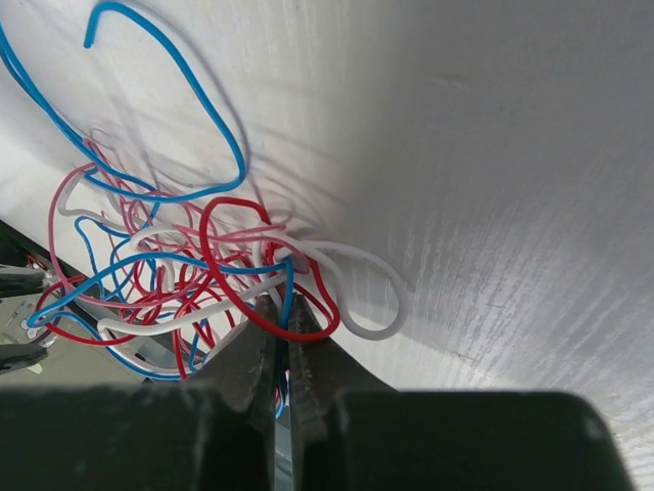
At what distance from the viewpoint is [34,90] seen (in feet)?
0.481

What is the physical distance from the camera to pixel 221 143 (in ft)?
0.360

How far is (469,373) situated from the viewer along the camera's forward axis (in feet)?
0.450

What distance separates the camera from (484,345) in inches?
4.73

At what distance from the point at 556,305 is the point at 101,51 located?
4.77 inches

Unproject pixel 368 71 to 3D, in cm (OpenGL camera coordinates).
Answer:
(0.6, 2.8, -7.2)

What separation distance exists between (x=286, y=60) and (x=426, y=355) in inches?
4.00

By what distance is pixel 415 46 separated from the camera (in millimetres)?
65

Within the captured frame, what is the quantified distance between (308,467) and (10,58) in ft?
0.527

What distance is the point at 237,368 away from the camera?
82 millimetres

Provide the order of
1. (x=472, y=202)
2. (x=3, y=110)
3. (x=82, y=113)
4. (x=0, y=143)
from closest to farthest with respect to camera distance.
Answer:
1. (x=472, y=202)
2. (x=82, y=113)
3. (x=3, y=110)
4. (x=0, y=143)

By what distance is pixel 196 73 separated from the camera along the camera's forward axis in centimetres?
9.3

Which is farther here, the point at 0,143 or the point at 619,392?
the point at 0,143

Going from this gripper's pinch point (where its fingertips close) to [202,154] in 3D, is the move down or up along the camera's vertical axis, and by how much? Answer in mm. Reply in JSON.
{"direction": "up", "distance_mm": 43}

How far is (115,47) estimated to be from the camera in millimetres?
101

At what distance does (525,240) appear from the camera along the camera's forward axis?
0.274ft

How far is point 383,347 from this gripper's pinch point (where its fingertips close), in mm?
41

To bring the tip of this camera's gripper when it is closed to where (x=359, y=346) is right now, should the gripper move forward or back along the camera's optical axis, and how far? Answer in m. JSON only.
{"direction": "forward", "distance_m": 0.021}

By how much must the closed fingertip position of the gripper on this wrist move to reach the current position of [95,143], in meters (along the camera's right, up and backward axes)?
(-0.068, 0.055, -0.004)

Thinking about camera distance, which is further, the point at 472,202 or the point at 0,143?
the point at 0,143

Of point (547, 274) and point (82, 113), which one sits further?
point (82, 113)

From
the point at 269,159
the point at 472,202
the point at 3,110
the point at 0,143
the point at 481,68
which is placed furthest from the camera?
the point at 0,143

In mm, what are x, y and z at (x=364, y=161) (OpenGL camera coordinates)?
(7, 17, -89)

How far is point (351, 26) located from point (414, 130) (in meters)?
0.020

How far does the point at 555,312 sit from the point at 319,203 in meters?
0.057

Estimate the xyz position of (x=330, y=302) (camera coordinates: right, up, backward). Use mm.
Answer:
(1, -18, -142)

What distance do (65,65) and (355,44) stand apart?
9.9 centimetres
